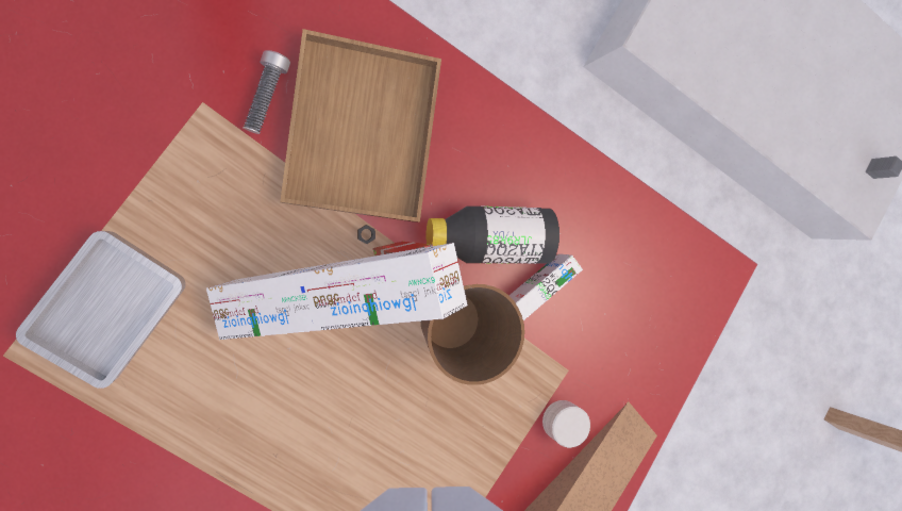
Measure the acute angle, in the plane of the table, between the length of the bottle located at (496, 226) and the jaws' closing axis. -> ~1 degree
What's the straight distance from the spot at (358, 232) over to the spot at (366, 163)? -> ~2.6 inches
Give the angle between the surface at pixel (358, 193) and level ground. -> ~0 degrees
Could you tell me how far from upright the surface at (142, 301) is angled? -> ~90 degrees
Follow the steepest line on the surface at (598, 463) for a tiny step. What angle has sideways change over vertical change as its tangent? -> ~73 degrees
